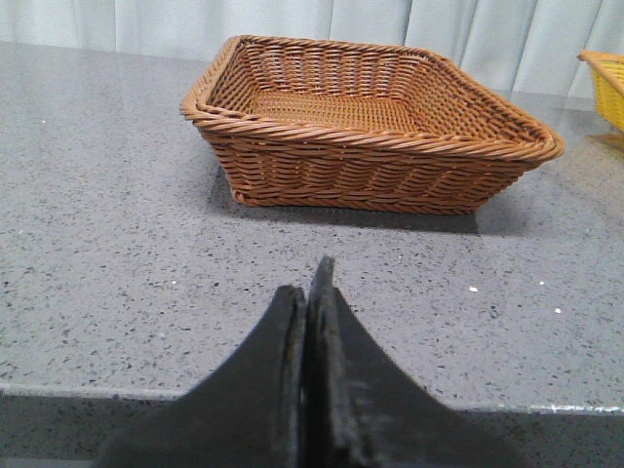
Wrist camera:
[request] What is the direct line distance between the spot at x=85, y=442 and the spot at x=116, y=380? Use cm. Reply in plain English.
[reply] Straight-line distance, the spot at x=85, y=442 to the spot at x=116, y=380: 2.7 cm.
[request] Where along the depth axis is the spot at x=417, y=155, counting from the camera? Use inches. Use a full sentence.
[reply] The depth of the spot at x=417, y=155 is 11.1 in.
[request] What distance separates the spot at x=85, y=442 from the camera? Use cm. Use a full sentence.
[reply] In camera coordinates, the spot at x=85, y=442 has a depth of 18.6 cm.
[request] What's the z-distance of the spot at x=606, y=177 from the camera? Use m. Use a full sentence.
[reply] The distance between the lens and the spot at x=606, y=177 is 0.446 m.
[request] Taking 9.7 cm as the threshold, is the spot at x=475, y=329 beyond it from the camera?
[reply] Yes
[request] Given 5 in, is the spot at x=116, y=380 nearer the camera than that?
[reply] No
